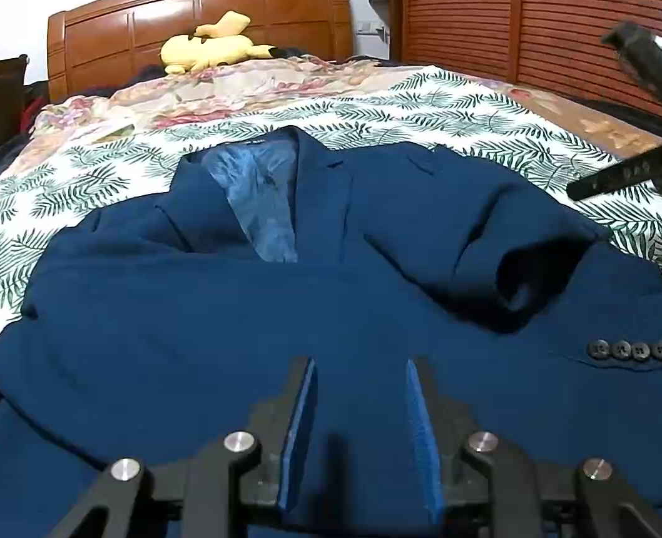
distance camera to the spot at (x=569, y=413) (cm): 13.6
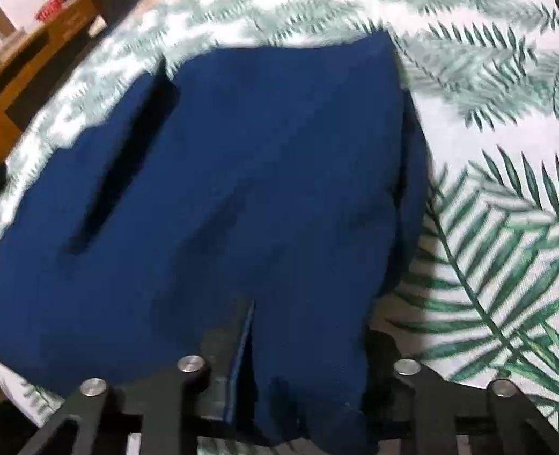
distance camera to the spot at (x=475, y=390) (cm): 6.3
